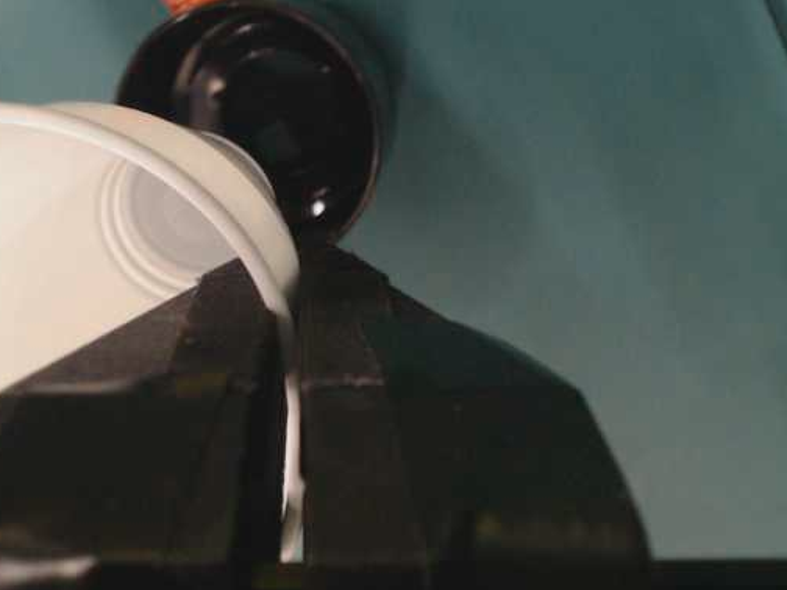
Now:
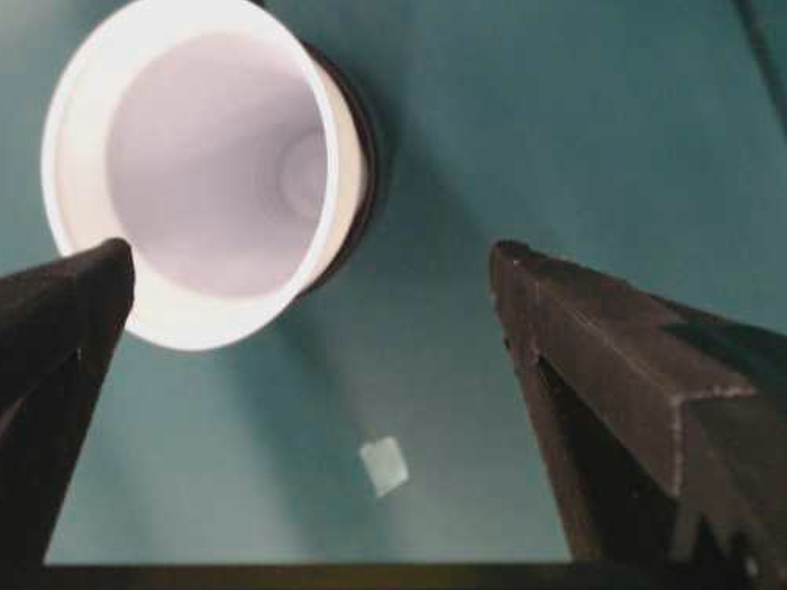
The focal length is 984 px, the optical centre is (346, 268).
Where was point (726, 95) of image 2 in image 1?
[724, 13]
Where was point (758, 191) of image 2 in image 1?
[756, 105]
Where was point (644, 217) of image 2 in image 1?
[645, 137]
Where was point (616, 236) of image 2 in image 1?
[618, 156]
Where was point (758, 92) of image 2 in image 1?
[756, 8]
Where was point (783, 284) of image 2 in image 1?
[781, 194]
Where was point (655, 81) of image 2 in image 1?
[653, 3]
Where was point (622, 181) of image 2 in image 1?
[623, 103]
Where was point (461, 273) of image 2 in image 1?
[470, 199]
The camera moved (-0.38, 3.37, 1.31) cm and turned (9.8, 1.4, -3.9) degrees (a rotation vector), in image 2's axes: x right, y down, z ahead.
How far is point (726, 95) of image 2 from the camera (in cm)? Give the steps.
Match in image 1: (724, 13)
Lens distortion: small
Corrected for the turn = (724, 13) rotated by (-9.8, -1.4, 3.9) degrees = (697, 212)
Shift in y = 212 − 95 = 117 px
Pixels from centre = 212 − 268 = -56 px
Depth = (focal length × move down − pixels from centre × move ahead) ÷ shift = (984 × 3.37 − (-56) × 1.31) ÷ 117 = (3316.08 − (-73.36)) ÷ 117 = 3389.44 ÷ 117 = 29.0 cm
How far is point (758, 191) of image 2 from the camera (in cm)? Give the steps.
Match in image 1: (756, 105)
Lens distortion: small
Corrected for the turn = (756, 105) rotated by (-9.8, -1.4, 3.9) degrees = (728, 302)
Shift in y = 302 − 191 = 111 px
Pixels from centre = 302 − 268 = 34 px
Depth = (focal length × move down − pixels from centre × move ahead) ÷ shift = (984 × 3.37 − 34 × 1.31) ÷ 111 = (3316.08 − 44.54) ÷ 111 = 3271.54 ÷ 111 = 29.5 cm
